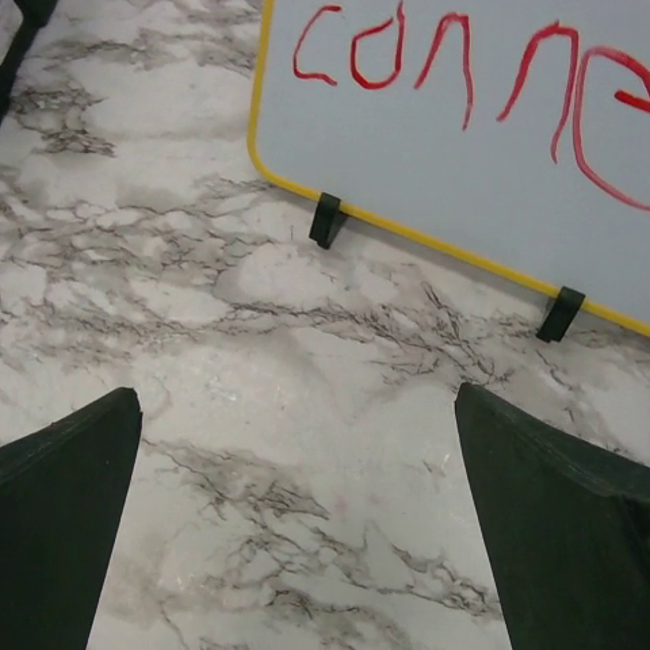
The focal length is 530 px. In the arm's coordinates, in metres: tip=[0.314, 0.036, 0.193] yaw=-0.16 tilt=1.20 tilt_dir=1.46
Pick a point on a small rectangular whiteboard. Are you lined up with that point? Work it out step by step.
Small rectangular whiteboard: pixel (557, 142)
Going straight down, the gripper lands at: (351, 457)
Error right in the picture ~ 0.117 m
Error up in the picture ~ 0.146 m
Picture right, in the arm's axes = (cos(yaw), sin(yaw)) = (cos(-0.16), sin(-0.16)) = (0.987, -0.159)
Picture up, in the arm's axes = (-sin(yaw), cos(yaw)) = (0.159, 0.987)
Move = error right * picture right + error up * picture up = 0.117 * (0.987, -0.159) + 0.146 * (0.159, 0.987) = (0.139, 0.125) m
Goal = tip + move = (0.314, 0.036) + (0.139, 0.125) = (0.453, 0.161) m
Distance to move = sqrt(0.139**2 + 0.125**2) = 0.187 m
Lined up (within 0.02 m)? 0.187 >= 0.02, so no
